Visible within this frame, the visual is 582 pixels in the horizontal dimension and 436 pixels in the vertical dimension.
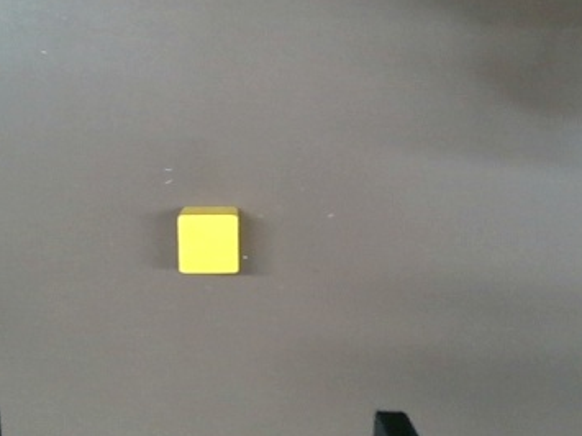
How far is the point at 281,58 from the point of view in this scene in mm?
551

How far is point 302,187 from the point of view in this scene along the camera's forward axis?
0.570 metres

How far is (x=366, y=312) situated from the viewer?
0.591 metres

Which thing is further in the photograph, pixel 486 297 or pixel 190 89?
pixel 486 297

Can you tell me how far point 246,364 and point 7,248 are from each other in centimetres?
24.6

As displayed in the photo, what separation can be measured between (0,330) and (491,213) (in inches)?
18.20

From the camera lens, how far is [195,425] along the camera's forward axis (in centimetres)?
60.0

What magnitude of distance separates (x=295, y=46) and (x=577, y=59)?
245 millimetres

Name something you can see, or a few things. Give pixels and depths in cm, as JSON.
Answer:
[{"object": "block", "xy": [210, 241], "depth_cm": 52.7}]

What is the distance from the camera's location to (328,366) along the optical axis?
0.598m

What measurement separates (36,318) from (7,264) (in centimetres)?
5.7

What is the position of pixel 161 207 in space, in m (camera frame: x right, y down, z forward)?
(-0.117, -0.010, 0.566)

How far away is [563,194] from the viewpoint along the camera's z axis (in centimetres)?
58.4

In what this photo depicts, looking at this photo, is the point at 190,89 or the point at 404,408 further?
the point at 404,408

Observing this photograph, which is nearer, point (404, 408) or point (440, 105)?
point (440, 105)

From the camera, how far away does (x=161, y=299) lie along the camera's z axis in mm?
579

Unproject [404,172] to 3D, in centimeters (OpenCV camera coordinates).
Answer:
(9.9, -4.0, 57.3)

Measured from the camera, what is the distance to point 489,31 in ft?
1.830
